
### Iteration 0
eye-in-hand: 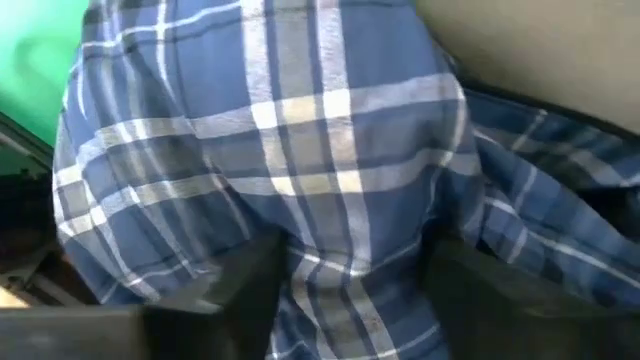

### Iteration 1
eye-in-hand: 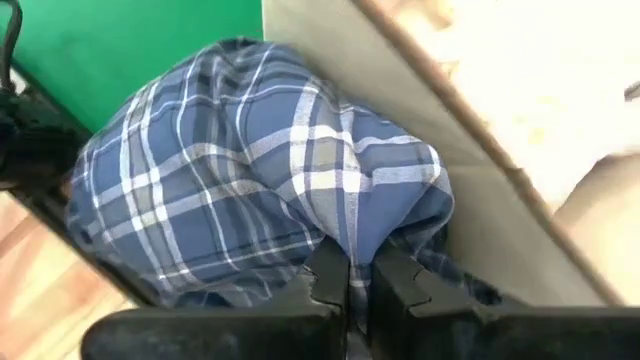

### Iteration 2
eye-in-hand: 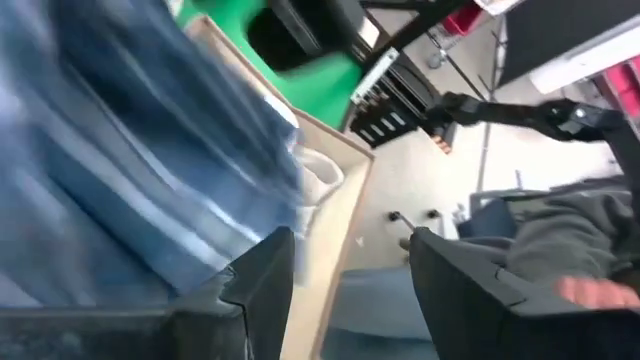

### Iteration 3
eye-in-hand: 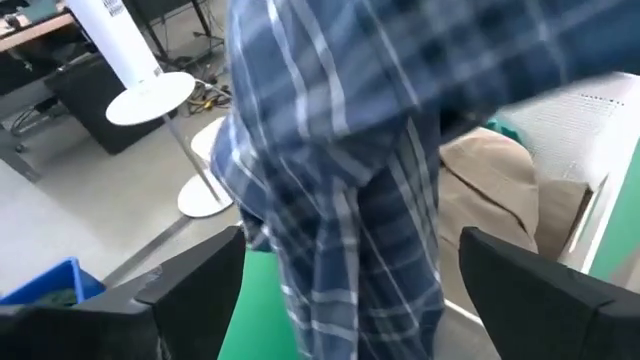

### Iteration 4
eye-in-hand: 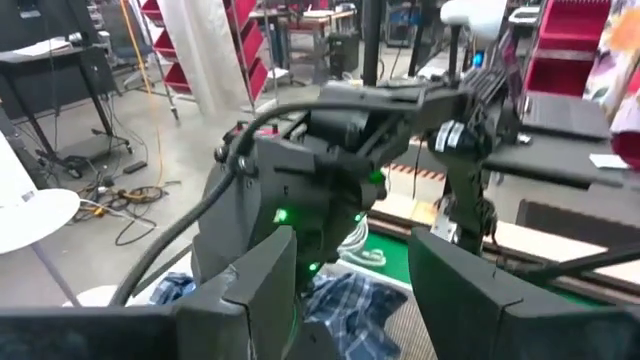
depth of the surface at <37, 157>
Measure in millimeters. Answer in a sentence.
The photo places the surface at <37, 157> at a depth of 2784 mm.
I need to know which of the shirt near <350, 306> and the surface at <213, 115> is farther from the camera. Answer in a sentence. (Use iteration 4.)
Measured from the camera, the farther of the shirt near <350, 306> and the surface at <213, 115> is the surface at <213, 115>.
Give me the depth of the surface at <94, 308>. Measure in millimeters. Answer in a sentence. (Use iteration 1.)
The camera sees the surface at <94, 308> at a depth of 277 mm.
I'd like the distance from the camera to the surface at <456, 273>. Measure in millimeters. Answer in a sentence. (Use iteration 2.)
The estimated depth of the surface at <456, 273> from the camera is 74 mm.
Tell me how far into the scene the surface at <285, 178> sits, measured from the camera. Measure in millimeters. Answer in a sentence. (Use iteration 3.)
The distance between the lens and the surface at <285, 178> is 148 mm.
